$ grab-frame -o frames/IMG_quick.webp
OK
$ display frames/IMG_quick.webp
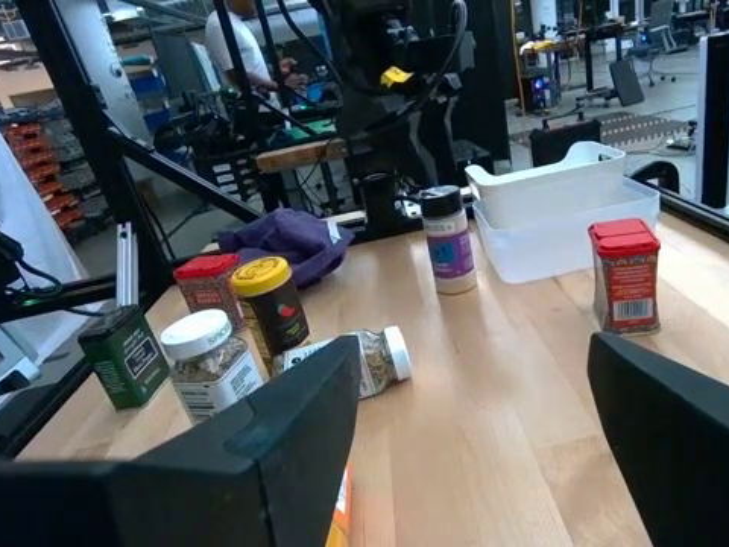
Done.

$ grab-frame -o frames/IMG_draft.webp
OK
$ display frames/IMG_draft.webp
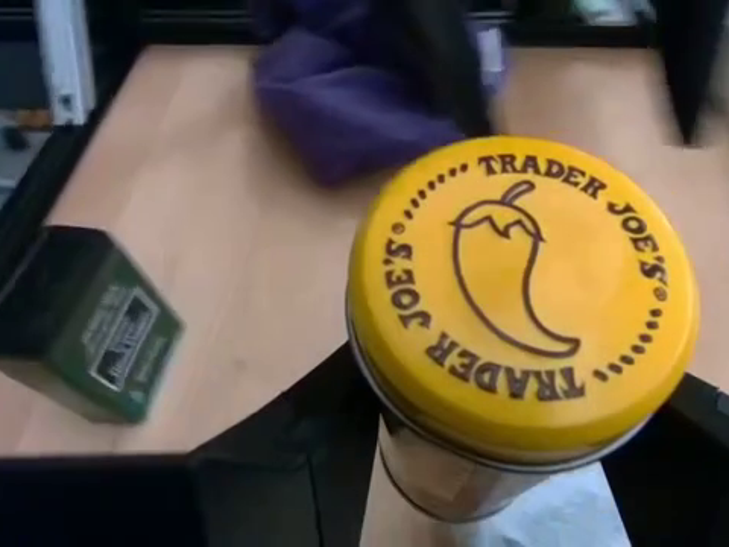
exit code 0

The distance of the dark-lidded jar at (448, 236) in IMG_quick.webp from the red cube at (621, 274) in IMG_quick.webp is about 19cm.
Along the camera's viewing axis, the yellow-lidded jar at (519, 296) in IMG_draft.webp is 6cm out.
